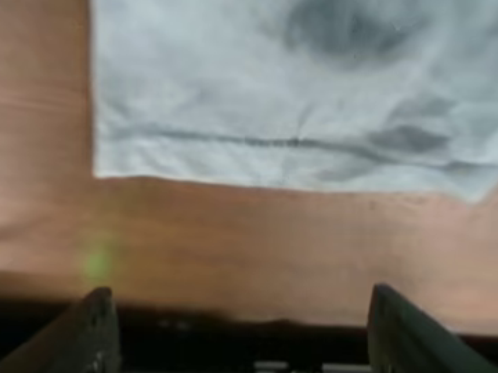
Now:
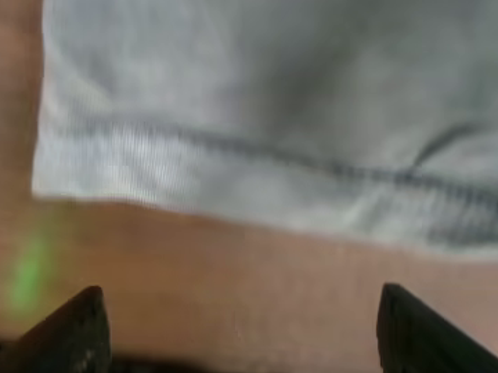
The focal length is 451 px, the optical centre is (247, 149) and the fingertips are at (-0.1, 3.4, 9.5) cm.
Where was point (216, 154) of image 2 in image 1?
[185, 142]
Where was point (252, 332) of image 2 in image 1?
[255, 279]
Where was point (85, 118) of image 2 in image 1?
[116, 131]
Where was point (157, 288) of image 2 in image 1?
[177, 243]
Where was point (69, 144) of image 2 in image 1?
[111, 145]
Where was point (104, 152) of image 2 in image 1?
[128, 149]
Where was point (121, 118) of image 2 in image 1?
[133, 129]
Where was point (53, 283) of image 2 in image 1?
[116, 249]
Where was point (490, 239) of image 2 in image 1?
[357, 172]
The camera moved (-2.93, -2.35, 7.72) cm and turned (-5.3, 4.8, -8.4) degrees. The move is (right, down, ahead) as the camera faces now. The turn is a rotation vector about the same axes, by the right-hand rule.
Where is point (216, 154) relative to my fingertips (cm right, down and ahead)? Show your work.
Match in image 1: (185, 142)
Lens distortion: small
Without the rotation = (185, 142) rotated by (5.3, -4.8, 8.4) degrees = (150, 88)
Parallax in x = 150 - 216 = -66 px
Pixels from centre = 150 - 247 = -97 px
Depth = (focal length · move right - pixels from centre · move ahead) / parallax = (451 · (-2.93) - (-97) · 7.72) / (-66) = (-1321.43 - (-748.84)) / (-66) = -572.59 / (-66) = 8.7 cm
Right of the camera = (x - centre x) · depth / focal length = (216 - 247) · 8.7 / 451 = -0.6 cm
Down from the camera = (y - centre y) · depth / focal length = (154 - 149) · 8.7 / 451 = 0.1 cm
From the fingertips = (right, down, depth) - fingertips = (-0.6, 0.1, 8.7) - (-0.1, 3.4, 9.5) = (-0.5, -3.3, -0.8) cm
Is that point where the fingertips would close? no
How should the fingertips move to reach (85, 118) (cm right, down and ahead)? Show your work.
Match in image 1: (116, 131)
Lens distortion: small
Without the rotation = (116, 131) rotated by (5.3, -4.8, 8.4) degrees = (80, 65)
Parallax in y = 65 - 118 = -53 px
Pixels from centre = 65 - 149 = -84 px
Depth = (focal length · move down - pixels from centre · move ahead) / parallax = (451 · (-2.35) - (-84) · 7.72) / (-53) = (-1059.85 - (-648.48)) / (-53) = -411.37 / (-53) = 7.8 cm
Right of the camera = (x - centre x) · depth / focal length = (85 - 247) · 7.8 / 451 = -2.8 cm
Down from the camera = (y - centre y) · depth / focal length = (118 - 149) · 7.8 / 451 = -0.5 cm
From the fingertips = (right, down, depth) - fingertips = (-2.8, -0.5, 7.8) - (-0.1, 3.4, 9.5) = (-2.7, -3.9, -1.7) cm
Is that point where the fingertips would close? no
